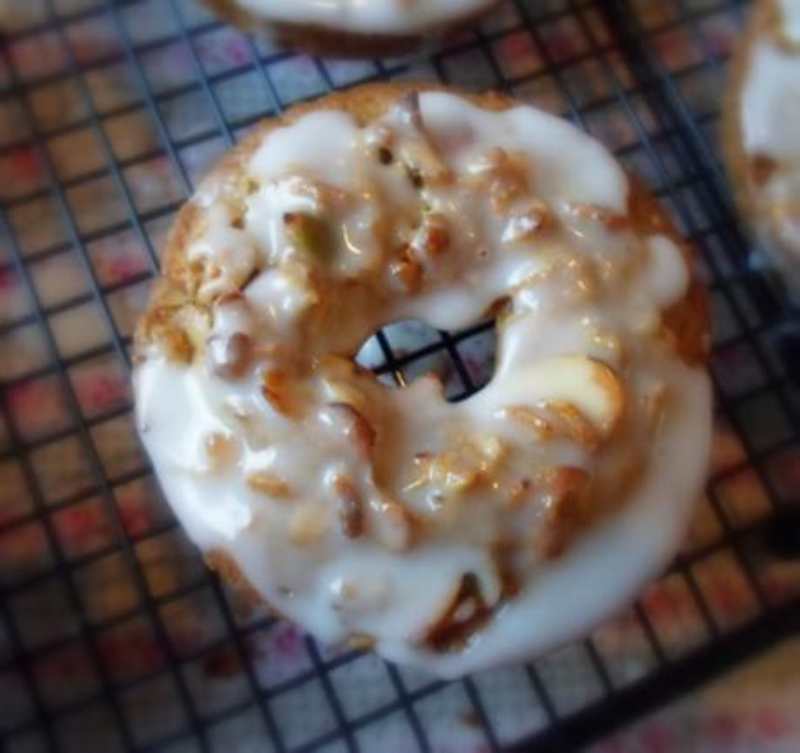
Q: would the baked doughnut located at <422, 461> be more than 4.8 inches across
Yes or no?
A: no
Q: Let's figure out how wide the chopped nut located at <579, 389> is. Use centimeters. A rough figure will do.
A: 1 centimeter
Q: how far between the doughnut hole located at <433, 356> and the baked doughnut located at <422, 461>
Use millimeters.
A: 43 millimeters
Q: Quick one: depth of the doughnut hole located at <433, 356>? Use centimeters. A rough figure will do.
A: 32 centimeters
